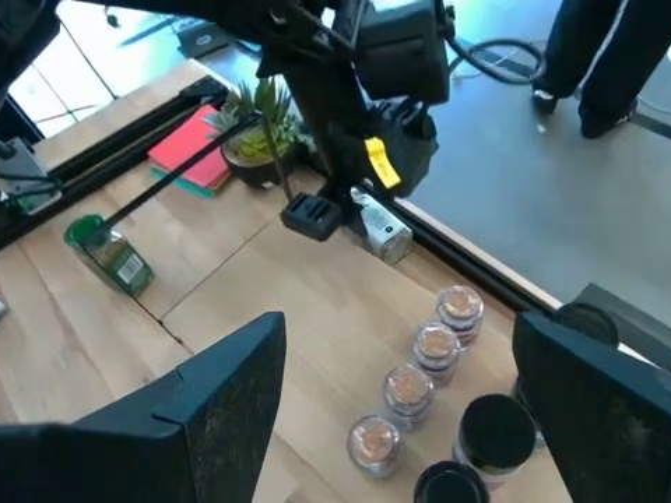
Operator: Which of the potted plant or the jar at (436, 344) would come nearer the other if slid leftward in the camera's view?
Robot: the jar
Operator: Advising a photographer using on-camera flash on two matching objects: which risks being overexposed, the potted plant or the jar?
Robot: the jar
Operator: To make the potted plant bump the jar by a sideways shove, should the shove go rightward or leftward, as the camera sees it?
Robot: rightward
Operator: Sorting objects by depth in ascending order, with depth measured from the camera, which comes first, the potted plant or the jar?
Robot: the jar
